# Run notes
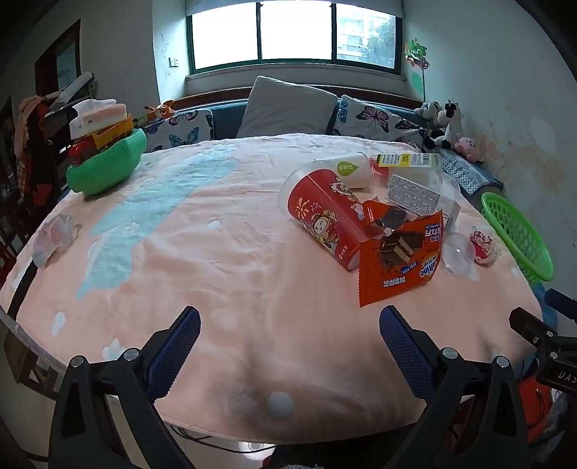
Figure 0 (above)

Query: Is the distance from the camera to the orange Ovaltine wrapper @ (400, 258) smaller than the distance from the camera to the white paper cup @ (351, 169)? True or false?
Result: True
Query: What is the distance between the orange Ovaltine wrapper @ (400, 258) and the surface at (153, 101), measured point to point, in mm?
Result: 1785
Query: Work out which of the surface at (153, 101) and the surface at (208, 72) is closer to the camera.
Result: surface at (153, 101)
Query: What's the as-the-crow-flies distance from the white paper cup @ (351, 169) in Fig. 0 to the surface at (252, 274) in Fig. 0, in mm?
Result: 225
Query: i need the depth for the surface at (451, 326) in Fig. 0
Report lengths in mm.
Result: 180
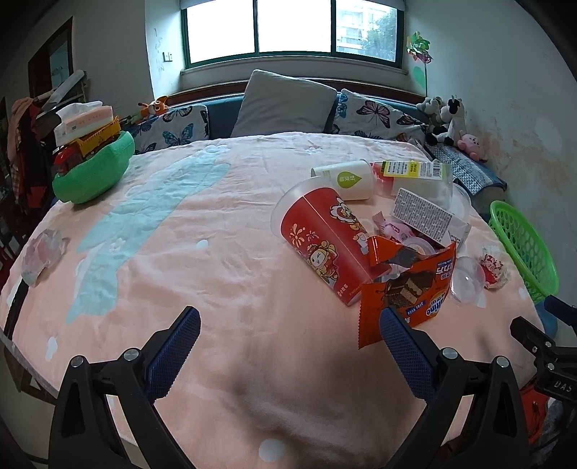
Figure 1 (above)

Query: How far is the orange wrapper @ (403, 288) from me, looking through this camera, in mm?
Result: 162
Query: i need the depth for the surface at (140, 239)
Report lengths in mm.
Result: 300
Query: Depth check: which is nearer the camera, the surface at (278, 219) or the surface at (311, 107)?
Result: surface at (278, 219)
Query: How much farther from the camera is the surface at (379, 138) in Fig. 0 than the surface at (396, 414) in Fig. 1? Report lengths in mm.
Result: 996
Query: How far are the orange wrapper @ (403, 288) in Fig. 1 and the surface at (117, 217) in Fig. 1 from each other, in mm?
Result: 476
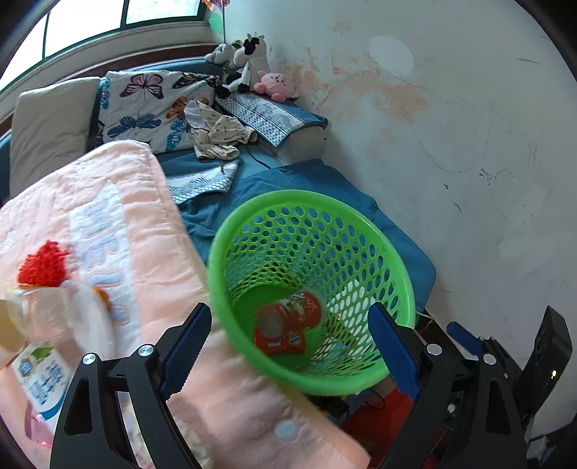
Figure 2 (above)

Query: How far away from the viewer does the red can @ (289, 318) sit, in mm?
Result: 392
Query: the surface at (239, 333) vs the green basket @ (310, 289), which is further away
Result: green basket @ (310, 289)
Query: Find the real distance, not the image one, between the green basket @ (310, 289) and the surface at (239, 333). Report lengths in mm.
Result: 299
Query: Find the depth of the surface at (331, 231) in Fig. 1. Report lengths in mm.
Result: 199
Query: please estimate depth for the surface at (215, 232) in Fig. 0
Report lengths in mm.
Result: 301
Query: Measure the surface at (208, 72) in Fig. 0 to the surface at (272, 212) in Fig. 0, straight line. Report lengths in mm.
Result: 2028
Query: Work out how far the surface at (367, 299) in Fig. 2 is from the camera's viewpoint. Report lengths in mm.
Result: 350
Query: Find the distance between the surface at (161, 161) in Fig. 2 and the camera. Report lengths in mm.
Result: 760
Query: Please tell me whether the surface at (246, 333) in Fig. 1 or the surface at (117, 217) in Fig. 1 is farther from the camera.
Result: surface at (117, 217) in Fig. 1
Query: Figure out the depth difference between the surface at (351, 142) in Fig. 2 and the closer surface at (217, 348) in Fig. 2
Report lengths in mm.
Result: 662
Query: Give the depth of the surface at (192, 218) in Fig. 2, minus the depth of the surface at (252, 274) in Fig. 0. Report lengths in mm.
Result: 392
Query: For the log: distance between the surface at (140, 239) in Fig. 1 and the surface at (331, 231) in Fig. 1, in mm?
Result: 294
